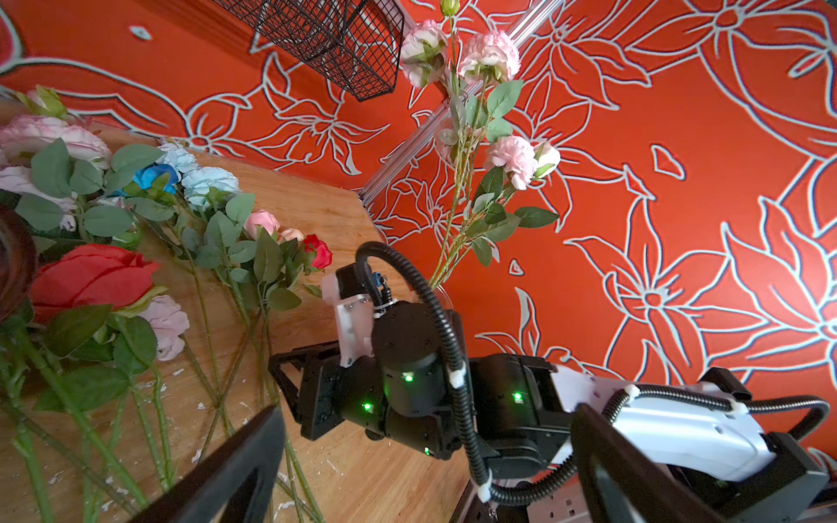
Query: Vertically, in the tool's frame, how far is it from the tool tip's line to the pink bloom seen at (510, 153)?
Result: Up: 2.1 cm
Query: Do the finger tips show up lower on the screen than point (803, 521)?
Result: No
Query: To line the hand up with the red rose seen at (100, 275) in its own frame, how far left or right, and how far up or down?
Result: Left: 26.4 cm, down: 3.6 cm
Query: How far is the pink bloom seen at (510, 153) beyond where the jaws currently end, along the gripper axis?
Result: Around 34.7 cm
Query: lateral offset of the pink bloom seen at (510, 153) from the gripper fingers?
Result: Right: 12.0 cm
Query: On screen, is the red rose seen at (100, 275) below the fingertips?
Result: No
